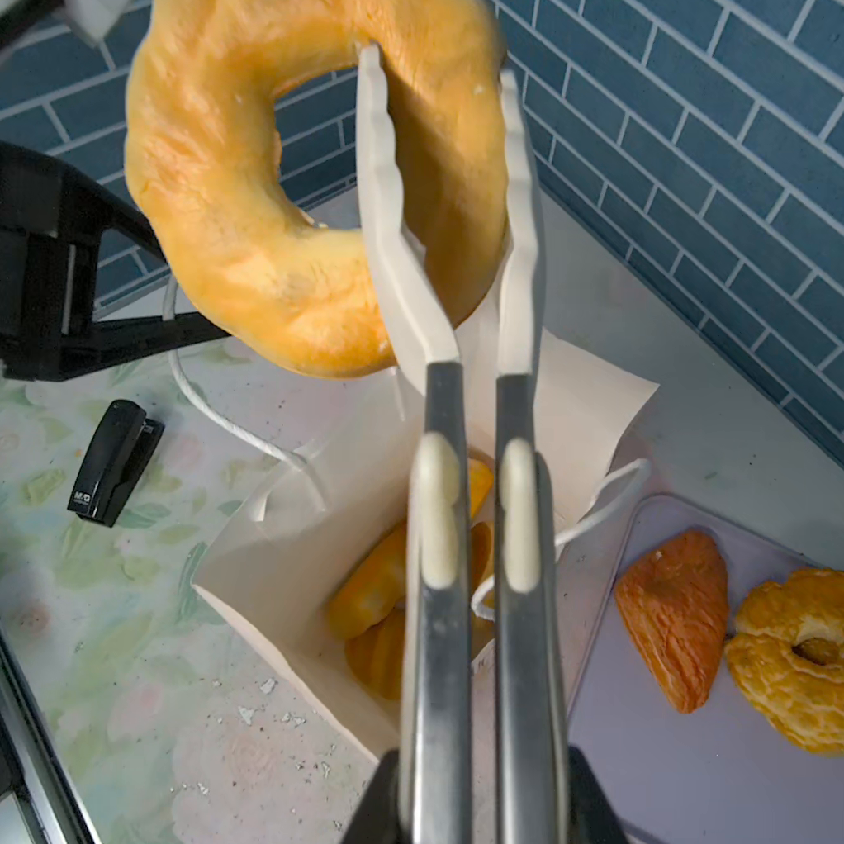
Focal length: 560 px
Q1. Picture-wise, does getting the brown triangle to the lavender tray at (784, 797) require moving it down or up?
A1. down

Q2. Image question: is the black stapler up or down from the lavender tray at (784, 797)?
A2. up

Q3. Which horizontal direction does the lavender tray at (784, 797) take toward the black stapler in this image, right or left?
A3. left

